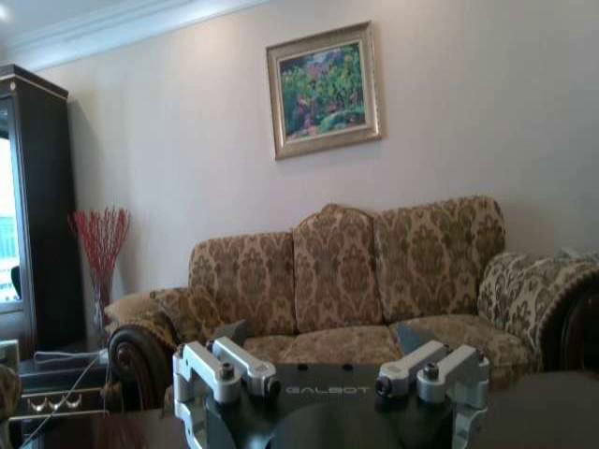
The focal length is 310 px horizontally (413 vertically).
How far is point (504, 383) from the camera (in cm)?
82.2
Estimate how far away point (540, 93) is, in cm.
201.1
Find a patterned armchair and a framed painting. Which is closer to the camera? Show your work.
Patterned armchair: at (323, 292), depth: about 189.3 cm
Framed painting: at (321, 74), depth: about 225.0 cm
Comparison: 189.3 < 225.0
Closer: patterned armchair
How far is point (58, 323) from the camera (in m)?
2.327
